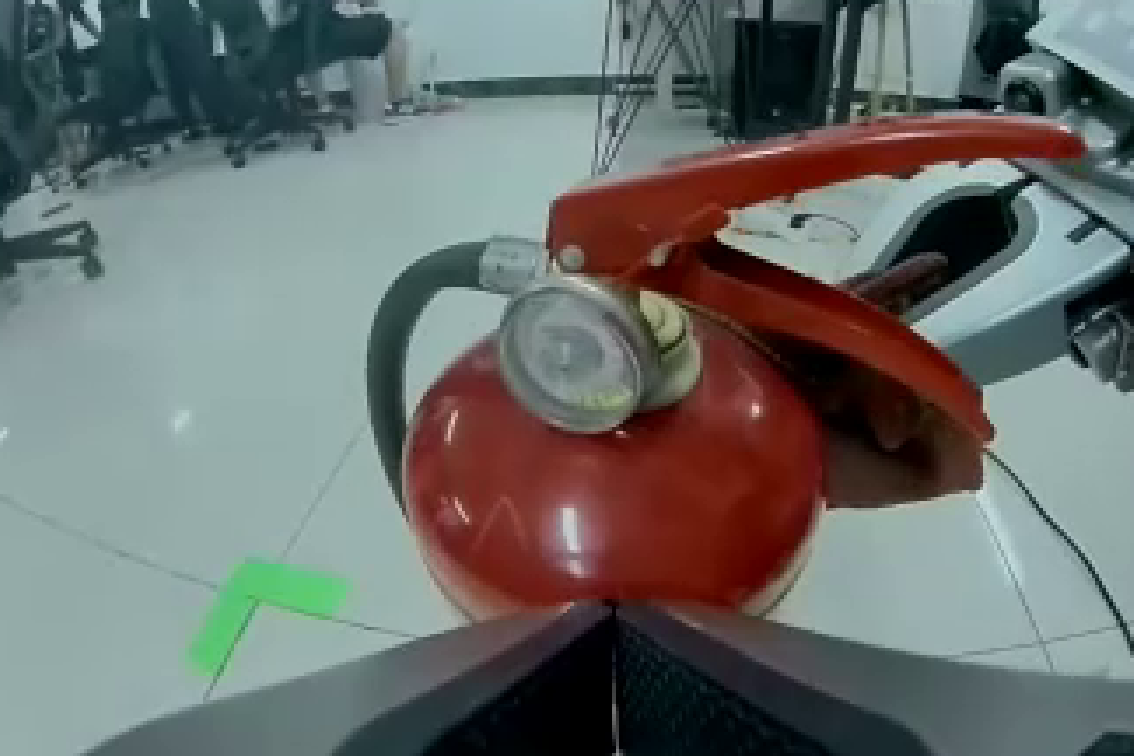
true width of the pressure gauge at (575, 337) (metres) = 0.034
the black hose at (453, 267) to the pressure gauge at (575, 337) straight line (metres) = 0.054
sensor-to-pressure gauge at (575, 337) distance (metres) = 0.109
